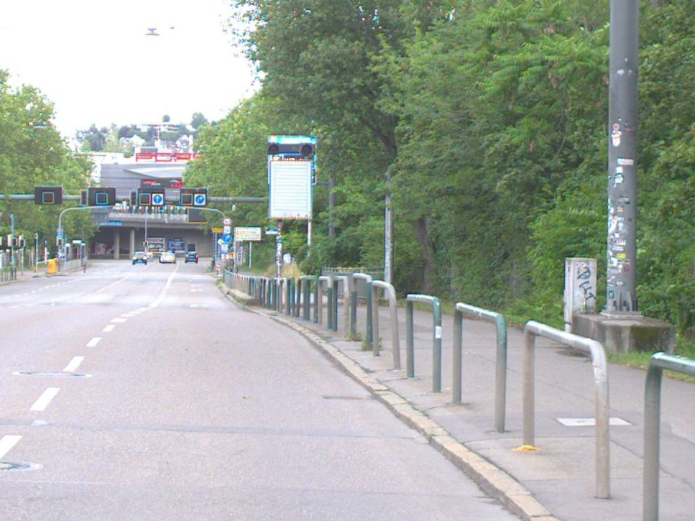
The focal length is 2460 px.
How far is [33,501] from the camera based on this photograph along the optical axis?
13.8 meters

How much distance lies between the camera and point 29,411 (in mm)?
20453

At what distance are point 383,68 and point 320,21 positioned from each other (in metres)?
2.69

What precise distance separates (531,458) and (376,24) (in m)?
57.5

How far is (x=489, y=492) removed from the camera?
15.3 meters

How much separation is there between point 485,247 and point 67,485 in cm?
5141

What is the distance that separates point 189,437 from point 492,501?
4276mm

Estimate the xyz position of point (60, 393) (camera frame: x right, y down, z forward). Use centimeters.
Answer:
(-266, 122, 2274)

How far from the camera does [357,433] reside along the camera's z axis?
19.3 meters

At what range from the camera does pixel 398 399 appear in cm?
2331

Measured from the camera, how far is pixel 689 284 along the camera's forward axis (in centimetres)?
3565

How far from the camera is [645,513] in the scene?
530 inches

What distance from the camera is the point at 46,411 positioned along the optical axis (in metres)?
20.6

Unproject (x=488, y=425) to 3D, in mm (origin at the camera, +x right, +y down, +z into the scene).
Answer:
(1110, 1292, 19520)

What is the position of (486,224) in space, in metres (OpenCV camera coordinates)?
(3.54, -0.92, 63.19)

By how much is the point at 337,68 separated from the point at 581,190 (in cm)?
3117

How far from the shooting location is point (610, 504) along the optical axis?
13.8 meters
